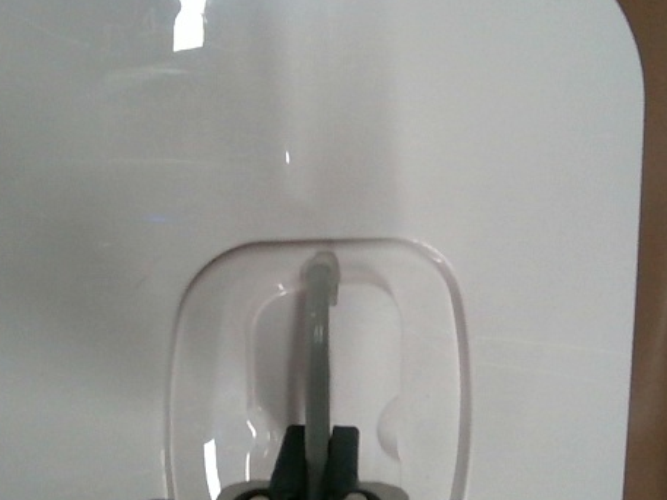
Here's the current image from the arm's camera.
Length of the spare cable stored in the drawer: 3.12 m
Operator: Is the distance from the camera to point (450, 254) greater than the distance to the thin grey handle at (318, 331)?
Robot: Yes.
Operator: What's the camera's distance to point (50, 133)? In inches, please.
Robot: Close to 6.1 inches.
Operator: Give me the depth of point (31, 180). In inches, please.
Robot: The depth is 6.0 inches.
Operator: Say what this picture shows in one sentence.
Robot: A glossy white surface with a rounded corner and a recessed, rounded panel is seen up close, with a thin grey bar over the recess, black gripper parts at the bottom edge and a brown area on the right.
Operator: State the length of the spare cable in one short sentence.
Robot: The spare cable is 3.12 m long.
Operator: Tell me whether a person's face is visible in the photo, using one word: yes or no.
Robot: No
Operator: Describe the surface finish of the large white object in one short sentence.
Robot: It is smooth and glossy, with some bright reflections.
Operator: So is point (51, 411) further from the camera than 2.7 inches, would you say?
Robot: Yes.
